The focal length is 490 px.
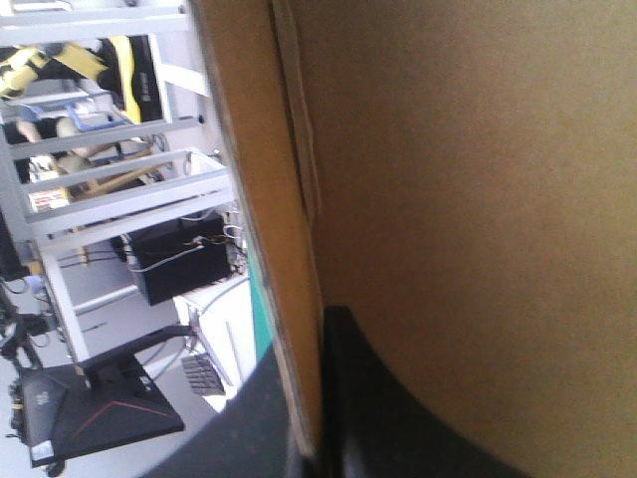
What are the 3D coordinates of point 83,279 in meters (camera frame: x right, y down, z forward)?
(-1.497, 0.420, 3.212)

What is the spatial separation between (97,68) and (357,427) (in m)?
2.96

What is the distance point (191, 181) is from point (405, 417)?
88.06 inches

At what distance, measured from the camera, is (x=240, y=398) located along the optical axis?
79mm

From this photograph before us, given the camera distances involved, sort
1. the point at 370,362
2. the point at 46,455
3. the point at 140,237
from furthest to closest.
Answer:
1. the point at 140,237
2. the point at 46,455
3. the point at 370,362

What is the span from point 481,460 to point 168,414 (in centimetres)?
168.4

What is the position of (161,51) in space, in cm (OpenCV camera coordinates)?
(-69.1, -73.9, 224.2)

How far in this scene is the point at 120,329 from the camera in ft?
10.19

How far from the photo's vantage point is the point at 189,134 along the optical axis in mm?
2539

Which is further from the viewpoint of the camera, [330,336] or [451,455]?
[330,336]

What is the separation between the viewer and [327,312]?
0.11 m

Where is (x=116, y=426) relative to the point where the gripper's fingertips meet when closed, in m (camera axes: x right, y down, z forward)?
(-0.610, 0.623, 1.413)

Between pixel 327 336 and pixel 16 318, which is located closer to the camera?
pixel 327 336

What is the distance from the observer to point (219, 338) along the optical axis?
5.064 ft

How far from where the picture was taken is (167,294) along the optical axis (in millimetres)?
2684

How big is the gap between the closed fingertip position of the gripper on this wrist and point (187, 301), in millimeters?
1574

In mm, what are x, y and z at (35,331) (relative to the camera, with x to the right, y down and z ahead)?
(-1669, 698, 2974)

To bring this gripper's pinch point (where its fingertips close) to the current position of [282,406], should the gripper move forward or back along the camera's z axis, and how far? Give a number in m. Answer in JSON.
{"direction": "back", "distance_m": 0.044}

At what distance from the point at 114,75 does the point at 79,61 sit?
0.23m

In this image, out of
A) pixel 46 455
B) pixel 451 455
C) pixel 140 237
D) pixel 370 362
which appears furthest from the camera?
pixel 140 237

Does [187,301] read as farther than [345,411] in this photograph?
Yes

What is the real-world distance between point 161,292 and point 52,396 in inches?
38.92

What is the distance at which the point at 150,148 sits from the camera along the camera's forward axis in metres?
2.79

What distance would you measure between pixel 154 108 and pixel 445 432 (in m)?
2.64

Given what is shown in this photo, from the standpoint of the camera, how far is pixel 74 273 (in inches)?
124.58

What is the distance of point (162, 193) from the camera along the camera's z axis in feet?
7.46
